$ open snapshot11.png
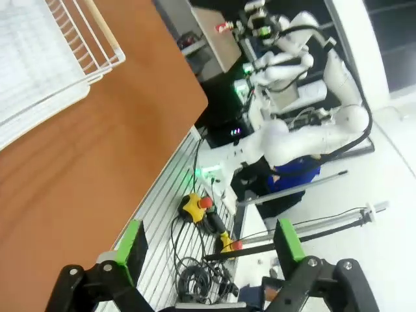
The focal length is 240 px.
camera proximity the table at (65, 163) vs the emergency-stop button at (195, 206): the table
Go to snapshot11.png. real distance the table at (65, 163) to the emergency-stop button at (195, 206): 19 in
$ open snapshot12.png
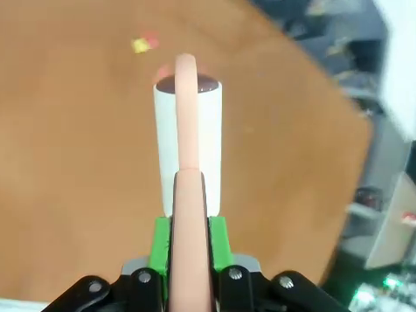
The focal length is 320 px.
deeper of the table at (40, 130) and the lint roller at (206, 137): the table
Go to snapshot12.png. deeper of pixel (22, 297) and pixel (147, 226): pixel (147, 226)
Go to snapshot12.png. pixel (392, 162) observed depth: 144 in
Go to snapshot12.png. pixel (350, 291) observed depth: 68 in
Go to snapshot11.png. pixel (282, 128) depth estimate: 36 in
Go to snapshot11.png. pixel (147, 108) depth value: 26 in
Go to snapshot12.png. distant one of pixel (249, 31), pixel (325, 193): pixel (325, 193)
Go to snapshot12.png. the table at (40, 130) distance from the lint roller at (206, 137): 11 in
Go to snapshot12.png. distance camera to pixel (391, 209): 66 in
